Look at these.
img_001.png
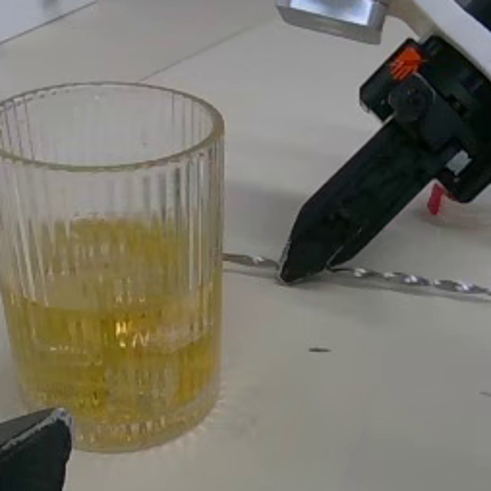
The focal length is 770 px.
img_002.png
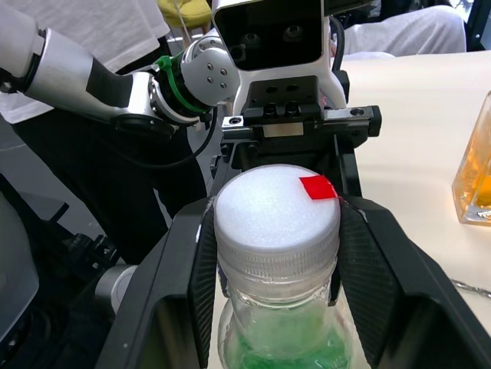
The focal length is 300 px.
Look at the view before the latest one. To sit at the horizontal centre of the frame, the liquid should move right.
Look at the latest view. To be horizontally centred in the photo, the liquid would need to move left.
